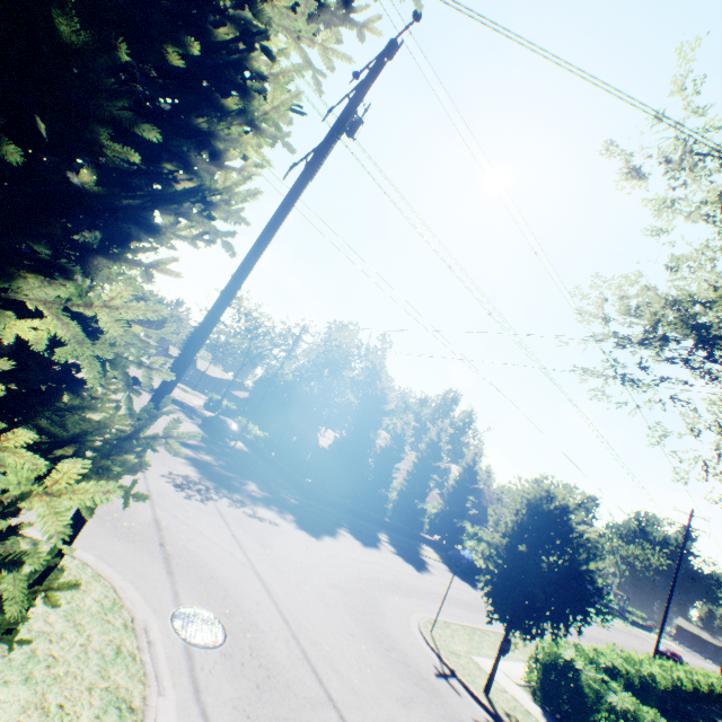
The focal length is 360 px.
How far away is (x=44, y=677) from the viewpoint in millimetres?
4434

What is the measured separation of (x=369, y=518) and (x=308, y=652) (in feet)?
68.9

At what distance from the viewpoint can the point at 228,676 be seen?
610 centimetres

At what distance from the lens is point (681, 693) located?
21219 millimetres

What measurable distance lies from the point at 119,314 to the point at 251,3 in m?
2.52

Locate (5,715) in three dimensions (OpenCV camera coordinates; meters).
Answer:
(-3.79, 3.78, 3.85)

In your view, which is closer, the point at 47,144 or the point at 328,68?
the point at 47,144

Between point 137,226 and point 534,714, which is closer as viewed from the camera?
point 137,226

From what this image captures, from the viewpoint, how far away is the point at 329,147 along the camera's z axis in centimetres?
667

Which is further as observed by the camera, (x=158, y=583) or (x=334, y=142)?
(x=158, y=583)

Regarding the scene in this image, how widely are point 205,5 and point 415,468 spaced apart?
33.1 metres

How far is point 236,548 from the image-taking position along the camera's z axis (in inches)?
436

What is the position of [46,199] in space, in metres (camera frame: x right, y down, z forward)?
(-2.08, -1.07, 2.39)

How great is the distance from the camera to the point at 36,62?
201cm

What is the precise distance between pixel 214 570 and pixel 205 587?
0.96 meters

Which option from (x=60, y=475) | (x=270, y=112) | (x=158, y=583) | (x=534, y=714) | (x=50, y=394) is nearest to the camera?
(x=60, y=475)

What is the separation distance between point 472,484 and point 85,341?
38.9 meters

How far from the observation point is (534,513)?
1112cm

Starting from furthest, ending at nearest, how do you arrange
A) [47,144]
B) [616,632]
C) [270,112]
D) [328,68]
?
[616,632], [328,68], [270,112], [47,144]

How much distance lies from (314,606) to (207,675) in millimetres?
4664

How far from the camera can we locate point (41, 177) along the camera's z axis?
2.34 metres

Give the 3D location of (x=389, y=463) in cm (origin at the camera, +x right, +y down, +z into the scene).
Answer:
(240, 851, 3008)

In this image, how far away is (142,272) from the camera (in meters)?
3.53
